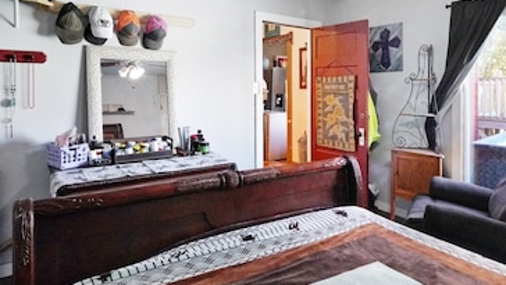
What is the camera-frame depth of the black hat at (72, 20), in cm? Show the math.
Edges: (70, 2), (70, 45)
Real size parallel to the image plane ~ 31.3 cm
Apparent size = 45 - 2 = 43 px
Focal length ~ 360 px
Depth = focal length * real size / apparent size = 360 * 31.3 / 43 = 262.0 cm
